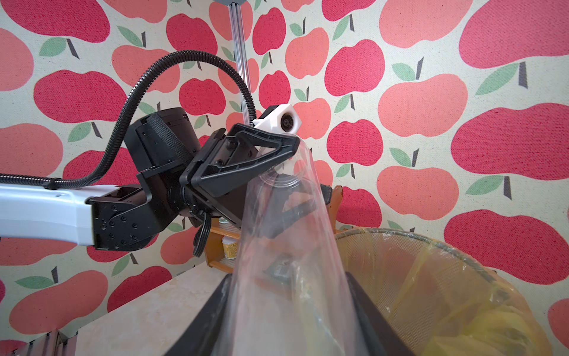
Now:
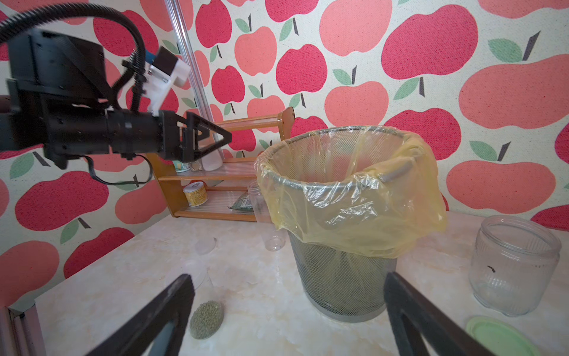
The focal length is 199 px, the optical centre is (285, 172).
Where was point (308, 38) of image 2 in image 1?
[364, 114]
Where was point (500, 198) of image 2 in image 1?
out of view
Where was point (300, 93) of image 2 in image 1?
[351, 164]
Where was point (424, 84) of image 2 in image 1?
[511, 185]
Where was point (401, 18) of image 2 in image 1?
[479, 109]
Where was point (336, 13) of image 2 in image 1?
[398, 95]
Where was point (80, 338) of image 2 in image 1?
out of view
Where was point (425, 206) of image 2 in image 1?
out of view
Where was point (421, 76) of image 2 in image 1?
[507, 176]
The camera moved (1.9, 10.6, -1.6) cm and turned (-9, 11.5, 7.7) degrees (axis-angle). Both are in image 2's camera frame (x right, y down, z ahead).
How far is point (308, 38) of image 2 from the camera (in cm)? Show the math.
Match in image 1: (364, 114)
Lens distortion: small, but non-square pixels can throw off triangulation
Estimated depth ~ 61.1 cm
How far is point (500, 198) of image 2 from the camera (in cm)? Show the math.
Match in image 1: out of view, so can't triangulate
Estimated depth ~ 51.1 cm
